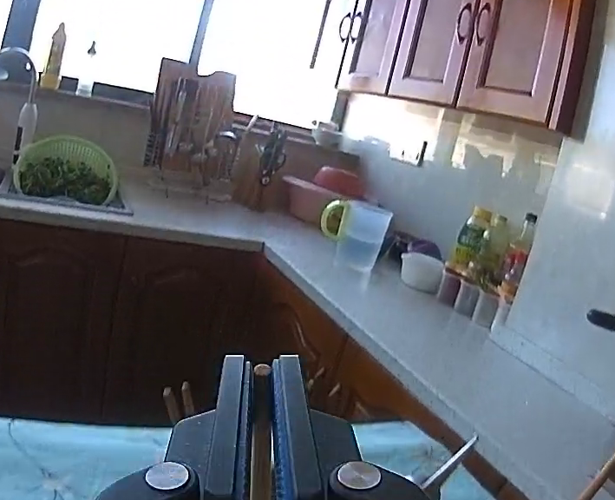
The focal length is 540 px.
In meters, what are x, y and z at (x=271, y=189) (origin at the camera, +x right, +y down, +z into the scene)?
(-0.125, -0.208, 1.856)

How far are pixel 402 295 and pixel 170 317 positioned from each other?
604 mm

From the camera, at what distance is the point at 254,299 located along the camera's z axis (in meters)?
1.447

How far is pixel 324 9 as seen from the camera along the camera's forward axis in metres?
1.927

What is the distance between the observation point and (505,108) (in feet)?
3.656

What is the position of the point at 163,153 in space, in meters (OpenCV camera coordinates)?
(-0.449, -0.303, 1.626)

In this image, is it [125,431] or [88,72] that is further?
[88,72]

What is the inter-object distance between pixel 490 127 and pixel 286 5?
3.298 ft

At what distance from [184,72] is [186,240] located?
61.7cm

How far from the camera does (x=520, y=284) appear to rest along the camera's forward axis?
1103 mm

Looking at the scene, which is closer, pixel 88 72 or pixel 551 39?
pixel 551 39

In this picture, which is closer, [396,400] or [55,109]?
[396,400]

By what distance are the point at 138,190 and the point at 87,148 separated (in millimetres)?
212

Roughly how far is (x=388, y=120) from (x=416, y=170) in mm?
306

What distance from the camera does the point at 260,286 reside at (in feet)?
4.699

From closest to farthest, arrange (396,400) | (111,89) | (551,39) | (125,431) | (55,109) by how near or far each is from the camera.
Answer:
(125,431), (396,400), (551,39), (55,109), (111,89)

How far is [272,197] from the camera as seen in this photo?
186.5 centimetres

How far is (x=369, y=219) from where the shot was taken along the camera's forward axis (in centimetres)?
140.9

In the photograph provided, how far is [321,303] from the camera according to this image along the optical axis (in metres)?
1.137

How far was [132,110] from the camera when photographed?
166.5cm

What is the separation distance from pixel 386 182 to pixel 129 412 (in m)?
1.228

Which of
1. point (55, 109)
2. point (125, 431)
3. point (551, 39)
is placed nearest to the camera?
point (125, 431)

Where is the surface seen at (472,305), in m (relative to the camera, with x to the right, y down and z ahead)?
(0.392, 0.131, 1.232)
